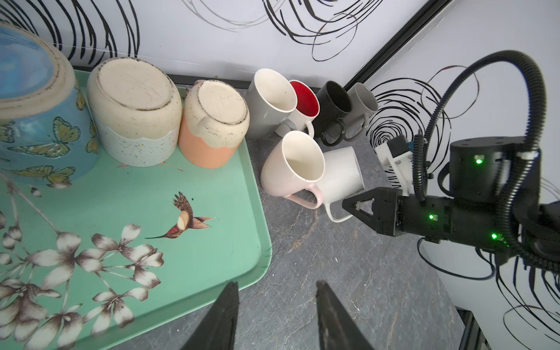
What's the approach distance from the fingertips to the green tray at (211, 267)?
4.8 in.
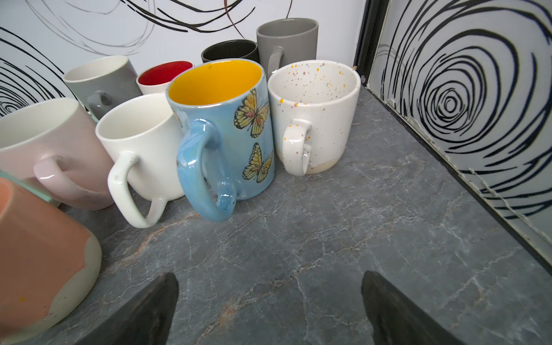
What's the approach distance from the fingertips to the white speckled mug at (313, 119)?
4.3 in.
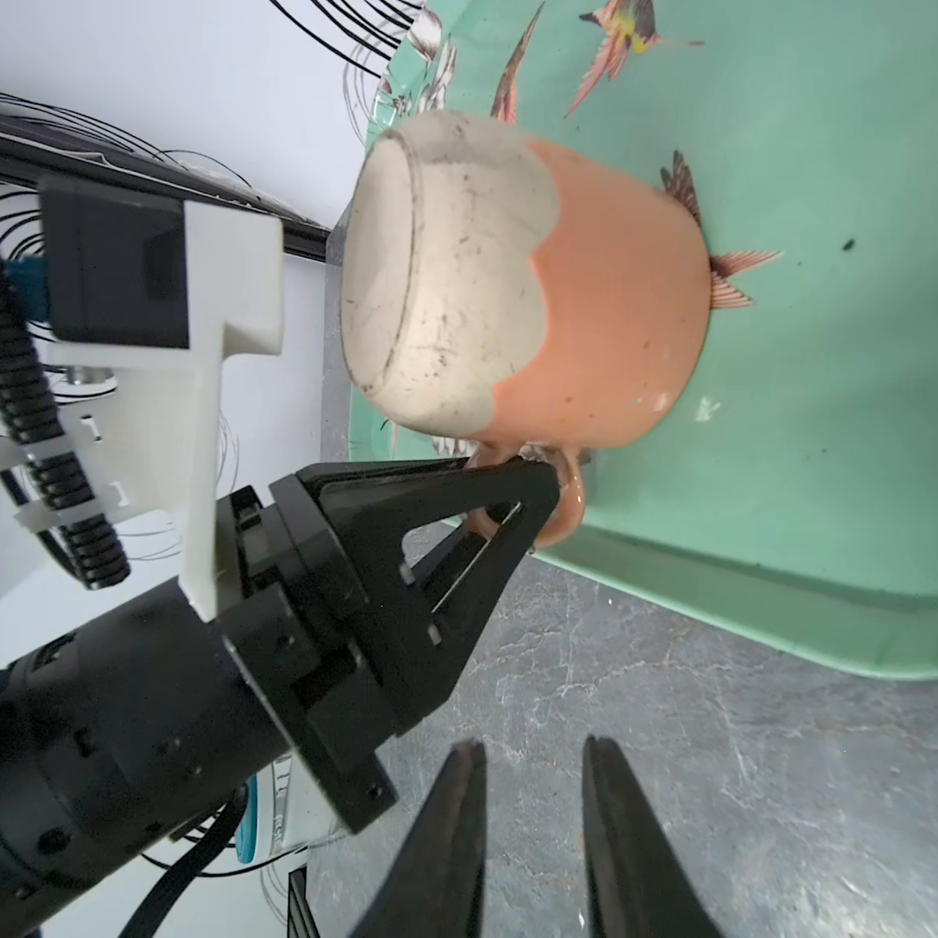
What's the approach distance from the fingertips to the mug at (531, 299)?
3.0 in.
